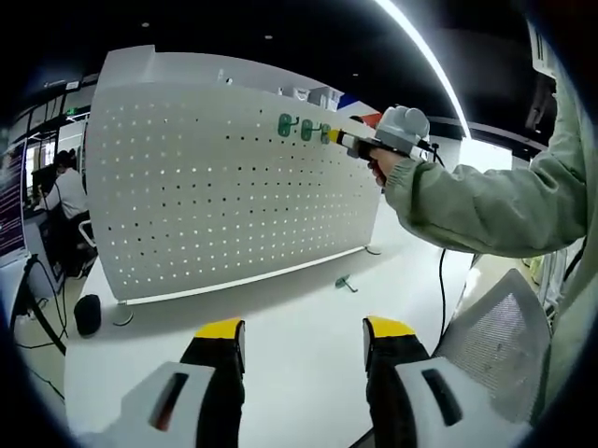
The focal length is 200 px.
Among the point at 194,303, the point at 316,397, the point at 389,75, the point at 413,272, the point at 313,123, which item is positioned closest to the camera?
the point at 316,397

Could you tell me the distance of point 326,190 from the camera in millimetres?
440

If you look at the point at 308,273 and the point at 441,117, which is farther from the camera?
the point at 441,117

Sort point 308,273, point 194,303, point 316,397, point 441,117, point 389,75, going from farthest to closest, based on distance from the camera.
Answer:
point 441,117, point 389,75, point 308,273, point 194,303, point 316,397

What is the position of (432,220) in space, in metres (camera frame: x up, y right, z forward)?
(0.010, 0.183, 0.235)

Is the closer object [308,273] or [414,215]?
[414,215]

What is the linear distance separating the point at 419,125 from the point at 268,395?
0.413m

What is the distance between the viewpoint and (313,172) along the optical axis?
0.398 m

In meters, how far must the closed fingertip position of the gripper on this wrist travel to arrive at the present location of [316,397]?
0.170

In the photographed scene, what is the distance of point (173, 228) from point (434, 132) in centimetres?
647.5

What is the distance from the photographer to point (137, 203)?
0.721 ft

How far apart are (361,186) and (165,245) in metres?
0.476

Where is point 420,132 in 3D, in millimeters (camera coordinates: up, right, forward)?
(141, 175, 228)

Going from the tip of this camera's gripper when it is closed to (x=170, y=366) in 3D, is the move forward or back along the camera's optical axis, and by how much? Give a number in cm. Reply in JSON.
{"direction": "back", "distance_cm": 7.6}

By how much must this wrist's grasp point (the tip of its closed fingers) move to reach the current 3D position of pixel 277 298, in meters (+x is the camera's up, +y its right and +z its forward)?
(-0.084, -0.046, 0.237)

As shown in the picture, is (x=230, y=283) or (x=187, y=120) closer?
(x=187, y=120)

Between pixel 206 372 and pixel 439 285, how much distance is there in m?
0.580

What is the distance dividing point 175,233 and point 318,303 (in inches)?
11.22

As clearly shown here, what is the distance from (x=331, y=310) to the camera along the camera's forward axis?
0.345 meters

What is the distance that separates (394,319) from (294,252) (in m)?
0.262

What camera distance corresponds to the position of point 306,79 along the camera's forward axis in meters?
2.757

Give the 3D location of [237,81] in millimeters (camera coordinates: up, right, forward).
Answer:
(2109, -927, 2165)

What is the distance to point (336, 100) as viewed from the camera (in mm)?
2672

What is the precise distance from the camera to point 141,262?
0.246 metres

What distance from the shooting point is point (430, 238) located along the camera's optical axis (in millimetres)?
245

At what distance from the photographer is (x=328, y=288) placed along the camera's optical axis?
1.335 ft

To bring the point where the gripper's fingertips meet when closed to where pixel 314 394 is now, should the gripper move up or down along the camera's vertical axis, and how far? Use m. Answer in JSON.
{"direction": "down", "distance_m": 0.158}
